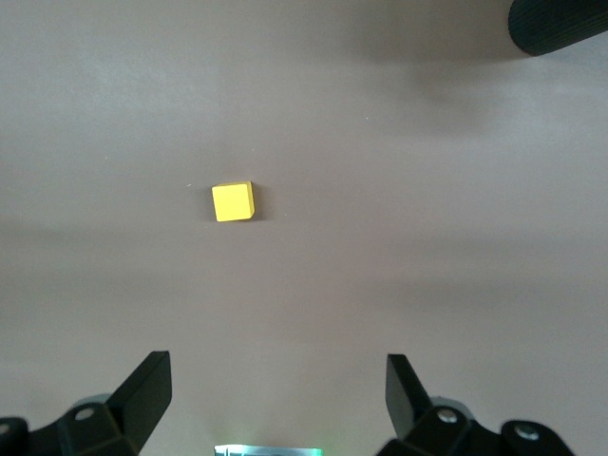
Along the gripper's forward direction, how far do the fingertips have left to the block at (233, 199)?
Looks like 358 mm.
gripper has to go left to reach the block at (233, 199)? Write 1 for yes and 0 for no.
1
